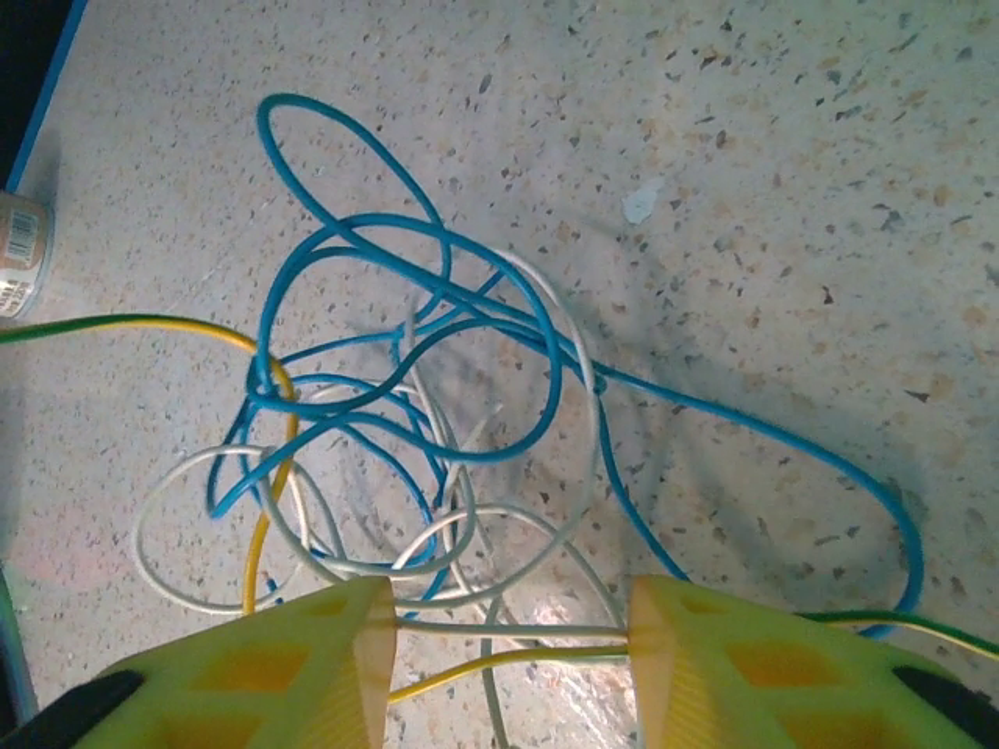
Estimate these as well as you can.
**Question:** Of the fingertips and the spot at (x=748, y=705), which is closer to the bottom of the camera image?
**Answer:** The spot at (x=748, y=705).

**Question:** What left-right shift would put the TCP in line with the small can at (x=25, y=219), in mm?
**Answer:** 275 millimetres to the left.

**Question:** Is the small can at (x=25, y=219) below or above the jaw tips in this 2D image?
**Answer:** Above.

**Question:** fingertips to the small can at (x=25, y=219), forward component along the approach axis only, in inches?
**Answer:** About 11.1 inches.

